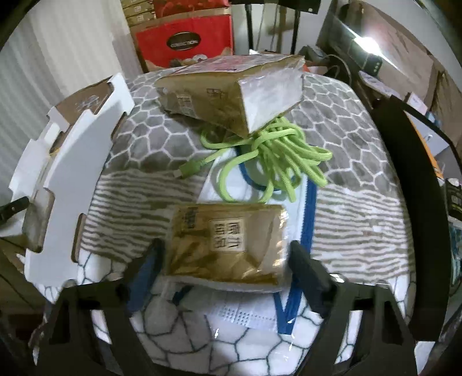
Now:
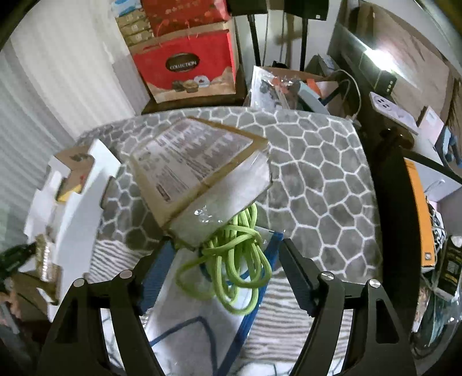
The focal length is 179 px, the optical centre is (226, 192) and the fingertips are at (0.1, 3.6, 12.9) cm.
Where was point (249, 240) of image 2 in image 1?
[296, 135]
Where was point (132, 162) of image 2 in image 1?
[166, 80]
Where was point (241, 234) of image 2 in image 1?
[289, 128]
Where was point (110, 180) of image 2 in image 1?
[122, 117]
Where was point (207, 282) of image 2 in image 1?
[251, 188]
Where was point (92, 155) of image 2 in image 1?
[112, 82]
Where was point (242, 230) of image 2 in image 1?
[288, 126]
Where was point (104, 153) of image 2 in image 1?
[122, 87]
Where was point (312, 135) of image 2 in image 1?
[319, 87]
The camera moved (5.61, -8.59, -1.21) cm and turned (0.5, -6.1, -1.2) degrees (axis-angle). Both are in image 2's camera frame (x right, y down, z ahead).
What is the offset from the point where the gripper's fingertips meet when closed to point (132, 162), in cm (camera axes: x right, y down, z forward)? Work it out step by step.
Same point in image 1: (166, 80)
Lens distortion: too large to triangulate
Estimated depth ≈ 17.3 cm
Right of the camera ≈ -10.3 cm
Down from the camera ≈ -3.2 cm
From the fingertips = (right, down, depth) - fingertips = (-10.3, -3.2, 17.3) - (0.1, 3.6, 12.9) = (-10.4, -6.8, 4.4) cm
Between the fingers? no
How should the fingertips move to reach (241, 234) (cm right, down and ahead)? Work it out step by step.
Same point in image 1: (289, 128)
Lens distortion: small
With the camera's turn undone = (289, 128) rotated by (-0.5, 6.1, 1.2) degrees = (312, 128)
Parallax in y = 128 - 234 = -106 px
Pixels from centre = 128 - 192 = -64 px
Depth = (focal length × move down - pixels from centre × move ahead) / parallax = (179 × (-8.59) - (-64) × (-1.21)) / (-106) = (-1537.61 - 77.44) / (-106) = -1615.05 / (-106) = 15.2 cm
Right of the camera = (x - centre x) × depth / focal length = (241 - 226) × 15.2 / 179 = 1.3 cm
Down from the camera = (y - centre y) × depth / focal length = (234 - 192) × 15.2 / 179 = 3.6 cm
From the fingertips = (right, down, depth) - fingertips = (1.3, 3.6, 15.2) - (0.1, 3.6, 12.9) = (1.2, 0.0, 2.3) cm
Between the fingers? no
